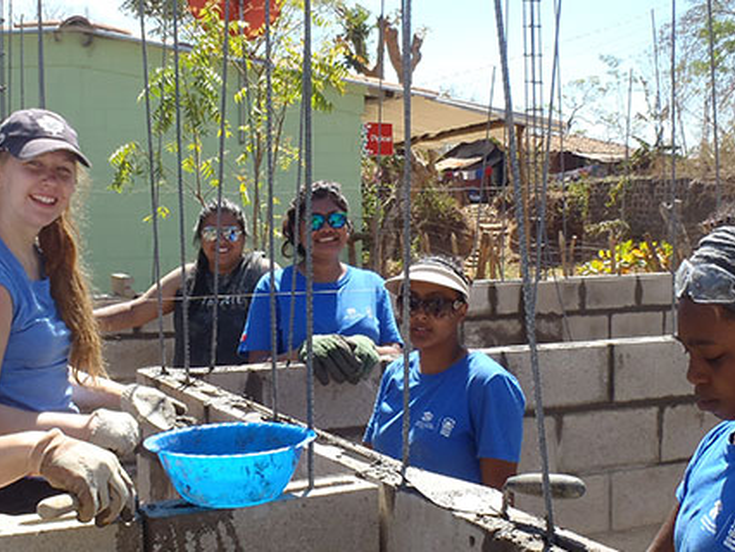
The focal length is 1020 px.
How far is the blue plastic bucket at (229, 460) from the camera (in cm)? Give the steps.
Endpoints: (143, 447), (316, 436)
Physical span ≈ 33.3 cm
Span in pixels = sqrt((316 - 143)^2 + (447 - 436)^2) = 173 px
Distance = focal length * physical span / span in pixels = 1020 * 33.3 / 173 = 196.3 cm
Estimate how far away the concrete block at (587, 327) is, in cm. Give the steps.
Endpoints: (566, 328), (609, 327)
Physical span ≈ 34.3 cm
Span in pixels = sqrt((609 - 566)^2 + (328 - 327)^2) = 43 px
Distance = focal length * physical span / span in pixels = 1020 * 34.3 / 43 = 813.6 cm
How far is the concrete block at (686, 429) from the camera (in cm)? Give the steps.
Endpoints: (661, 421), (719, 421)
Physical span ≈ 28.9 cm
Span in pixels = 719 - 661 = 58 px
Distance = focal length * physical span / span in pixels = 1020 * 28.9 / 58 = 508.2 cm
